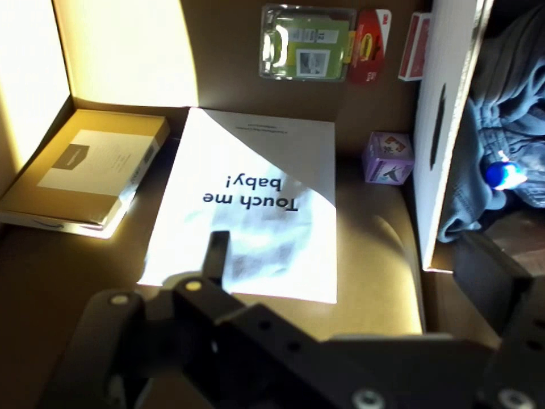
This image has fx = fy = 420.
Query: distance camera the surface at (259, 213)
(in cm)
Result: 55.1
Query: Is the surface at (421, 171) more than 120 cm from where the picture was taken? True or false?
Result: False.
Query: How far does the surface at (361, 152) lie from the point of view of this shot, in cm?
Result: 69.8
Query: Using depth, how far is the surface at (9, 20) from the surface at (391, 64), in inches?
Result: 20.8
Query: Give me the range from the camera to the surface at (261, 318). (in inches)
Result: 3.7
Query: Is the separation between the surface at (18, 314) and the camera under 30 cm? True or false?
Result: False.
